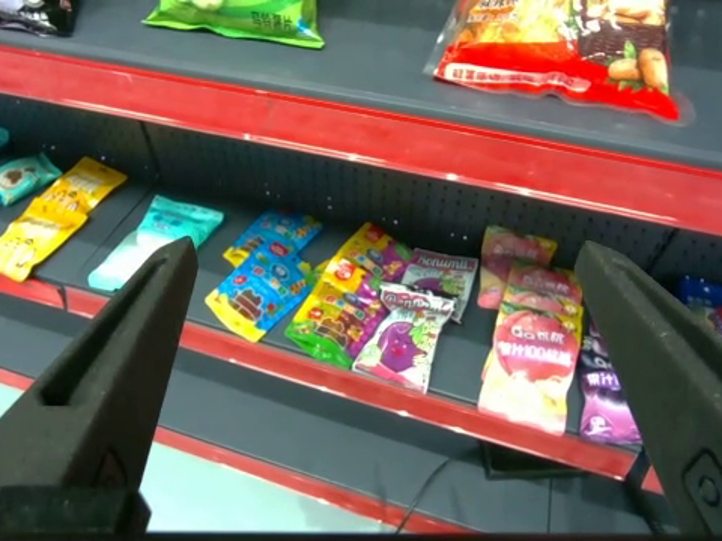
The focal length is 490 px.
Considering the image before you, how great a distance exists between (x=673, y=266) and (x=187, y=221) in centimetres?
75.9

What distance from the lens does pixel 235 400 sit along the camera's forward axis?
102.1cm

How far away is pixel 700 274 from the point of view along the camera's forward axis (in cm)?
72.9

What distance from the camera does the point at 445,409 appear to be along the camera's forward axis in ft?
2.108

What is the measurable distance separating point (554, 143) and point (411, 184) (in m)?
0.448

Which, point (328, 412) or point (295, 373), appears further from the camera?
point (328, 412)

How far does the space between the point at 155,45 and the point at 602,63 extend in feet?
1.174

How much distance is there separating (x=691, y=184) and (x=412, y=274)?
0.462 meters

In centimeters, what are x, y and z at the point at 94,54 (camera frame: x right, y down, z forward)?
(-22.6, -18.3, 41.6)

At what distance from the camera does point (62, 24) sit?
1.432 ft

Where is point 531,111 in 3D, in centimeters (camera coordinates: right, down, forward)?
(12.2, -11.3, 35.4)

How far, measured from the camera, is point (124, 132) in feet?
2.939

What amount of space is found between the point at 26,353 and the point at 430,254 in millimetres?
1110

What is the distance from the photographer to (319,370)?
0.675 metres

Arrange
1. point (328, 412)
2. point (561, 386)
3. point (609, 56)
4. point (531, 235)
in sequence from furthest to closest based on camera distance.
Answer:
1. point (328, 412)
2. point (531, 235)
3. point (561, 386)
4. point (609, 56)

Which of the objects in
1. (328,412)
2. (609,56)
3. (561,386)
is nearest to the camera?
(609,56)

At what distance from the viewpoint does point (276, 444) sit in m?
0.971

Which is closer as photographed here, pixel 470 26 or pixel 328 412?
pixel 470 26

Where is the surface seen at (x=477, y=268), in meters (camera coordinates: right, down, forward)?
(0.185, -0.002, 0.778)

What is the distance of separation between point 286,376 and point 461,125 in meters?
0.459

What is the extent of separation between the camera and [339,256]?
77.7 centimetres

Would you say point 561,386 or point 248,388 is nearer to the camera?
point 561,386

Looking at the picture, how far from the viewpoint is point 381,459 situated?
37.80 inches
